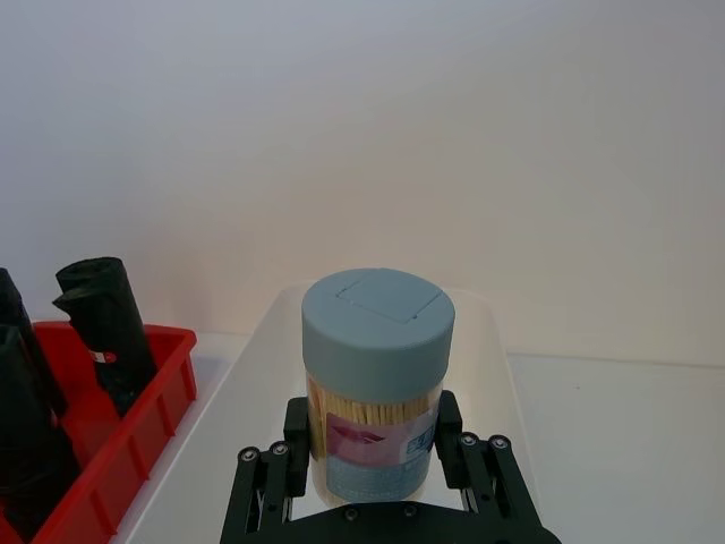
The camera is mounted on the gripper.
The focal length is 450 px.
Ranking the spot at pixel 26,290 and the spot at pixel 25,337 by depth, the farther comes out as the spot at pixel 26,290.
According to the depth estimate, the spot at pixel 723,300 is 45.1 centimeters from the camera.
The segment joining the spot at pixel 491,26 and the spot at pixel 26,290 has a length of 60.7 centimeters.
